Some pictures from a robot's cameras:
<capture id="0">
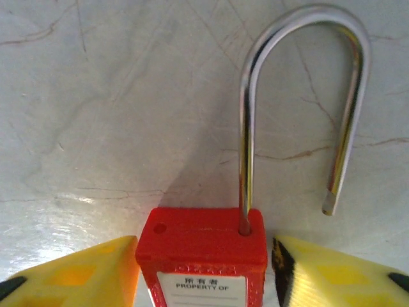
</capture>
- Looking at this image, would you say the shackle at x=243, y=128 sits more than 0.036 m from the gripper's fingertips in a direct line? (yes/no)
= yes
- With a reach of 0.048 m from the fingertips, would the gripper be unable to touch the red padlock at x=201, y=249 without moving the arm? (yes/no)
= no
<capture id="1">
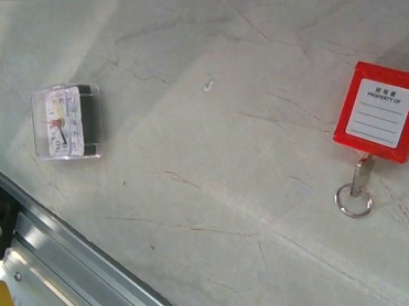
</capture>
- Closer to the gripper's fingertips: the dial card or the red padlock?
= red padlock
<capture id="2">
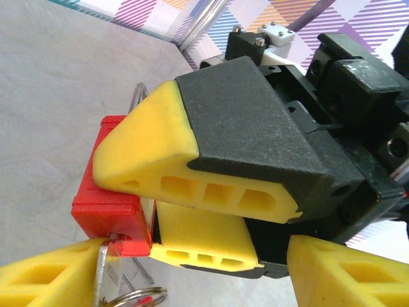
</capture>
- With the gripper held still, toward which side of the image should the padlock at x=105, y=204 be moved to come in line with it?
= right
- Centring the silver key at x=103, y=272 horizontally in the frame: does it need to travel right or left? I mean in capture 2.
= right
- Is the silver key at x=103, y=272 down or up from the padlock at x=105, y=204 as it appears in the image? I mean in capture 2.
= down
